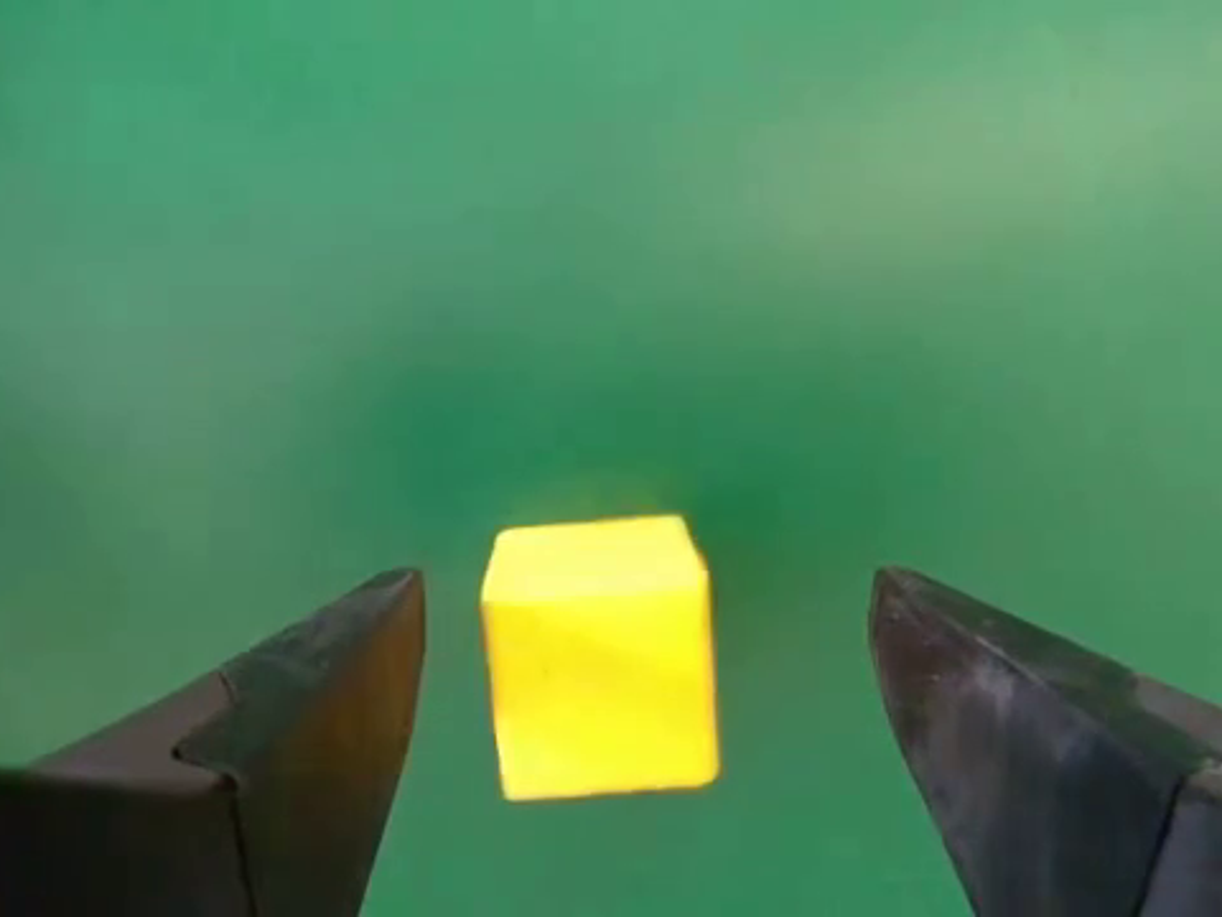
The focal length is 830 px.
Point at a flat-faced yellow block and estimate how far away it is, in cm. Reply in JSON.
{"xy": [594, 602], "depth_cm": 11.0}
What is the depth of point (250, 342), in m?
0.131
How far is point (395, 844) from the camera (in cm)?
15.7
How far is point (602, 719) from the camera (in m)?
0.114
